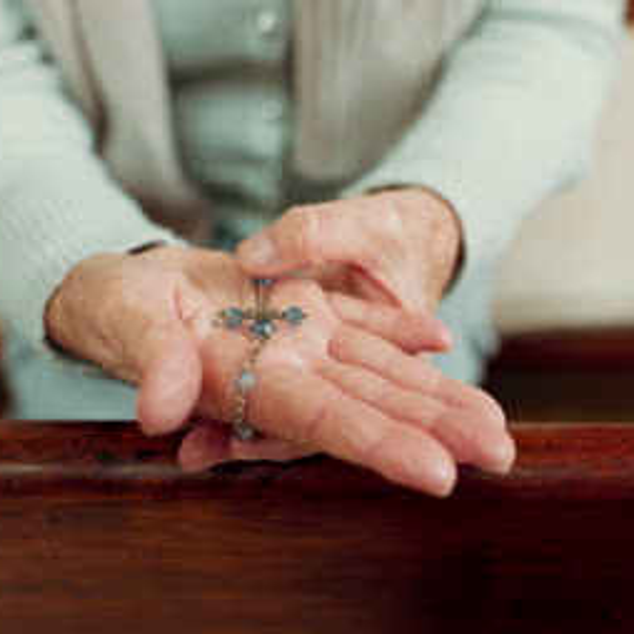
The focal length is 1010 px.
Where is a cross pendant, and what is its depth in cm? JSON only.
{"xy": [260, 313], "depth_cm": 34.4}
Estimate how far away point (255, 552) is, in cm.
29.8
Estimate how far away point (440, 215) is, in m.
0.383
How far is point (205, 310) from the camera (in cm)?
34.2
